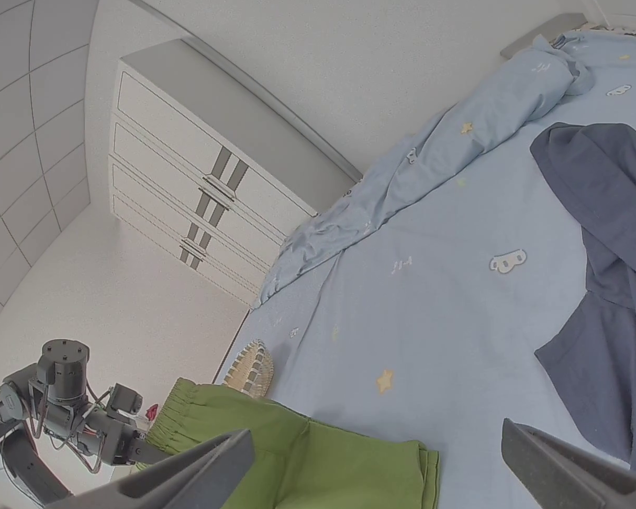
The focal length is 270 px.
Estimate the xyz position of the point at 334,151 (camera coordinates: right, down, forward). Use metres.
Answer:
(0.094, -0.701, 1.820)

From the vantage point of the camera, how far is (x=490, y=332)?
0.839 feet

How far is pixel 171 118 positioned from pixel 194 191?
512mm

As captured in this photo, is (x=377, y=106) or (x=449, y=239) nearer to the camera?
(x=449, y=239)

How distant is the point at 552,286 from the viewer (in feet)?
0.73

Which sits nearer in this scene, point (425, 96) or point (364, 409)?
point (364, 409)

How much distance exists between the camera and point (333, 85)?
1.52 metres

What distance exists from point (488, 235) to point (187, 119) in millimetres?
1614

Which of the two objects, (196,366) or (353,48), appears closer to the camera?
(353,48)

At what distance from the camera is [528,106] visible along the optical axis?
42.3cm

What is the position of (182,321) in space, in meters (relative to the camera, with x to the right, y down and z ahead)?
(-1.764, 0.797, 3.312)

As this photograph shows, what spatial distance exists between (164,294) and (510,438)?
3.78 m

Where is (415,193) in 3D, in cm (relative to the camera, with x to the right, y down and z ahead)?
(23.9, -15.8, 65.0)

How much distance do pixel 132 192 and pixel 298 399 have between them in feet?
7.47

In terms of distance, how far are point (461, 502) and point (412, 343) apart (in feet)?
0.72

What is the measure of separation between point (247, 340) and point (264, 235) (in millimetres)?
849

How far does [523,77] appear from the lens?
1.479ft

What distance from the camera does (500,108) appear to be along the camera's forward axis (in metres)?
0.48

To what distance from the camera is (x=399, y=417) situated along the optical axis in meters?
0.28

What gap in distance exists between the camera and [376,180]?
0.86 metres

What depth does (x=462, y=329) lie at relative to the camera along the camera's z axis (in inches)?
11.55

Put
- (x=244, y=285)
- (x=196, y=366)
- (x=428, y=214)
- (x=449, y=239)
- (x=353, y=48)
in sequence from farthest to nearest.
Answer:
(x=196, y=366) > (x=244, y=285) > (x=353, y=48) > (x=428, y=214) > (x=449, y=239)

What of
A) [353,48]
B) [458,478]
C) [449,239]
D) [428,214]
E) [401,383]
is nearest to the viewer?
[458,478]
